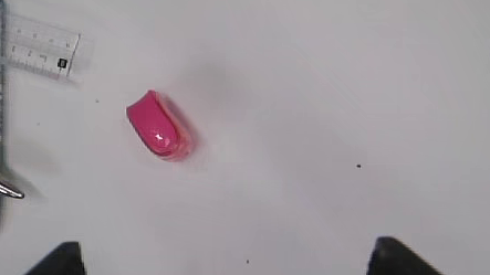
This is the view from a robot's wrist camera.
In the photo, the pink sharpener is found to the left of the gripper.
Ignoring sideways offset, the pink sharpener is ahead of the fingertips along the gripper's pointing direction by 16 cm.
